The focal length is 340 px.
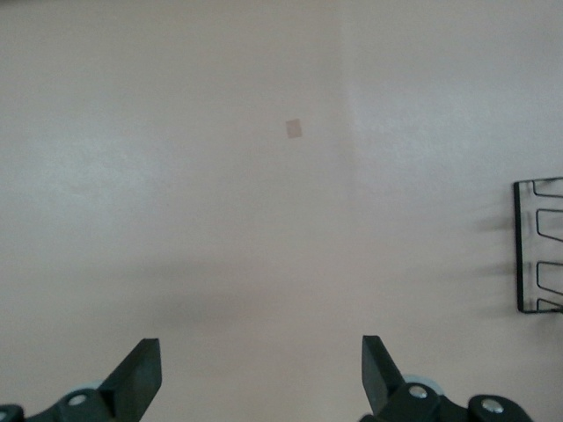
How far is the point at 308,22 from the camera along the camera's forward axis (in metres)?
0.558

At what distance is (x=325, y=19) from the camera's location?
55.6 cm

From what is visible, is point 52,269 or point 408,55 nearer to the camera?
point 408,55

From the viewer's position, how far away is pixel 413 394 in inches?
4.02

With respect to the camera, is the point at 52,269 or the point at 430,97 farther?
the point at 52,269

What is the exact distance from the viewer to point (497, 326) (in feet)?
1.909

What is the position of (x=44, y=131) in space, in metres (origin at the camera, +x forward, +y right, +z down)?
(0.584, -0.414, -0.144)

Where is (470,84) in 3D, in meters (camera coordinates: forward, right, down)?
(0.556, 0.306, -0.214)

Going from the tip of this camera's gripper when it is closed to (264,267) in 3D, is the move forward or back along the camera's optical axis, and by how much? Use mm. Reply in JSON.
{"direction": "forward", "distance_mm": 424}

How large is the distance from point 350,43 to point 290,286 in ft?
1.371

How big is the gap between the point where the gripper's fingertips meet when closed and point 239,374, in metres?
0.494

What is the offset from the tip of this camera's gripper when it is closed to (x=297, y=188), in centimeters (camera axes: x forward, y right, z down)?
(41.3, 3.3, -10.7)

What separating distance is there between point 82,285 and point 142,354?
1.836ft

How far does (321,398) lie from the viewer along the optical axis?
0.600 meters

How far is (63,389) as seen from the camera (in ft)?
2.013

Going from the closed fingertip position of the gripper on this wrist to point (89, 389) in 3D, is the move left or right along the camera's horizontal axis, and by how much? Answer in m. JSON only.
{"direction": "left", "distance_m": 0.052}

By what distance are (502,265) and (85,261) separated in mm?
722

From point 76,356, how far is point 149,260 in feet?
0.736

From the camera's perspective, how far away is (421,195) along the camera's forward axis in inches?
22.50

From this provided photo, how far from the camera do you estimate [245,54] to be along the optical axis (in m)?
0.564

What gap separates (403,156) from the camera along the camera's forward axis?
22.37 inches

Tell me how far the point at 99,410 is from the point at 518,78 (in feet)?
2.266

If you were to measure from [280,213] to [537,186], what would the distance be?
0.433m

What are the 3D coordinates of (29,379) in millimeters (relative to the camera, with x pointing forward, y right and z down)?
(614, -462, 298)
